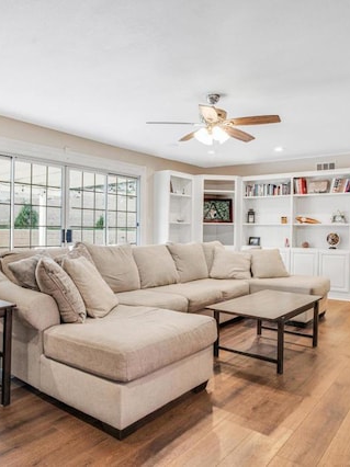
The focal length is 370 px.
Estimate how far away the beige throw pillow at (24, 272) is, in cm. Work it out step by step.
Opposite edges: (36, 254), (36, 290)
Physical span ≈ 24.5 cm
Span in the image = 290 − 254 = 36 px
Distance from the camera = focal length × physical span ÷ span in the image = 370 × 24.5 ÷ 36 = 251.8 cm
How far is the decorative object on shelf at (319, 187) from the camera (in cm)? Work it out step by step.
Opposite edges: (307, 187), (330, 186)
Physical span ≈ 37.9 cm
Span in the image = √((330 − 307)² + (187 − 186)²) = 23 px
Distance from the camera = focal length × physical span ÷ span in the image = 370 × 37.9 ÷ 23 = 609.7 cm
